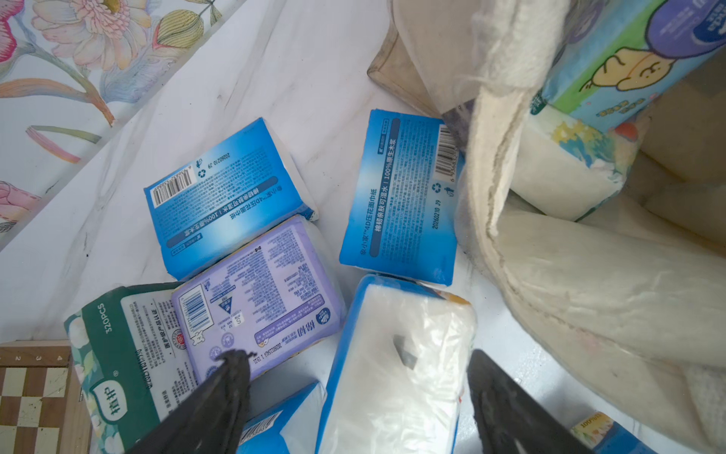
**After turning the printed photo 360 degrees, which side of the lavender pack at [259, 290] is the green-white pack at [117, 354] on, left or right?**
left

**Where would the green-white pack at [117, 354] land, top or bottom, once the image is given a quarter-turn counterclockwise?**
bottom

